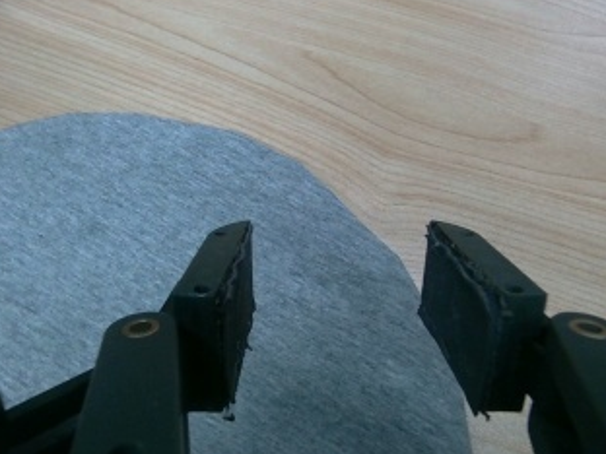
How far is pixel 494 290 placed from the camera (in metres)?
0.07

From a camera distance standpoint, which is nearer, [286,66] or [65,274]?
[65,274]

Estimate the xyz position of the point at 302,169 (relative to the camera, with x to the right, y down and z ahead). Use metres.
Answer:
(0.000, -0.020, 0.150)

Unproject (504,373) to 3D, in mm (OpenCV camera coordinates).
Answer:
(34, 25, 71)

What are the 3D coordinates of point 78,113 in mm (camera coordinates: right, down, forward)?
(-87, -44, 163)

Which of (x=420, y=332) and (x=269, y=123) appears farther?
(x=269, y=123)

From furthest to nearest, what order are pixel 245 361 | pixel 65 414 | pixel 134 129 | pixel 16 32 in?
pixel 16 32
pixel 134 129
pixel 245 361
pixel 65 414

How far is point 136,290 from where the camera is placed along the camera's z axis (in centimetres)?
13.7

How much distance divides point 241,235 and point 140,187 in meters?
0.07

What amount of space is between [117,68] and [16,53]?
0.142 ft

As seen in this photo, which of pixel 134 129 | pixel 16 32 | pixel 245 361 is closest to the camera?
pixel 245 361

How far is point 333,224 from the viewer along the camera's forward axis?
14.3 centimetres

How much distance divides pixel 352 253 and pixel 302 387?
0.04m

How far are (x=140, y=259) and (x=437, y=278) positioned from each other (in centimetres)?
9.6

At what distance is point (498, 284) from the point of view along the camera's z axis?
71 millimetres

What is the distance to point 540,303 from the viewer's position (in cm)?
6.7

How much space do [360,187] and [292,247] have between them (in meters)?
0.04

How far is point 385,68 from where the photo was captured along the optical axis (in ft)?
0.56

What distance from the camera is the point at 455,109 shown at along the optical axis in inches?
6.46

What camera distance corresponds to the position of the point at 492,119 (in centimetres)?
16.3

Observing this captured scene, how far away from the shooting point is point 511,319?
0.07 m

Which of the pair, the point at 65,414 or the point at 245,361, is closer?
the point at 65,414

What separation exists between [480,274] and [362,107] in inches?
4.11
